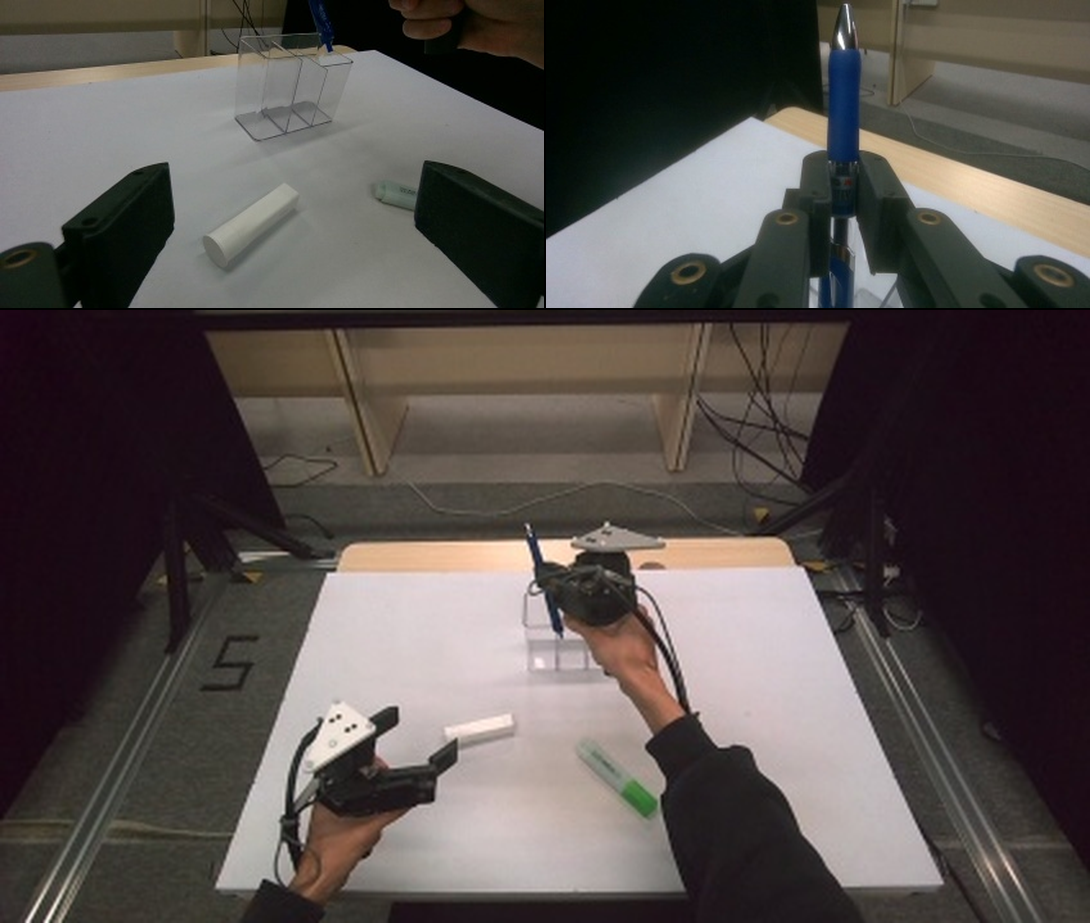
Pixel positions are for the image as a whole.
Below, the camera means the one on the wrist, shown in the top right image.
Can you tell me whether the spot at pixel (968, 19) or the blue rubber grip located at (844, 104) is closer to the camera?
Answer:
Pretty sure it's the blue rubber grip located at (844, 104).
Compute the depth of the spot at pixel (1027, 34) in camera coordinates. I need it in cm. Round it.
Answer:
Depth: 121 cm.
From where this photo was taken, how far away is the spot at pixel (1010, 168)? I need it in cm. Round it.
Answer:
Around 131 cm.
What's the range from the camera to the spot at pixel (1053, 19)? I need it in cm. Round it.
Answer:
The camera is 114 cm from the spot at pixel (1053, 19).
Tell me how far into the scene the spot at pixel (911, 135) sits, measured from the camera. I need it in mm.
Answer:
Depth: 1573 mm.
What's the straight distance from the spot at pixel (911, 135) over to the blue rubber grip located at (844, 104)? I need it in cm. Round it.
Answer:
Straight line: 158 cm.
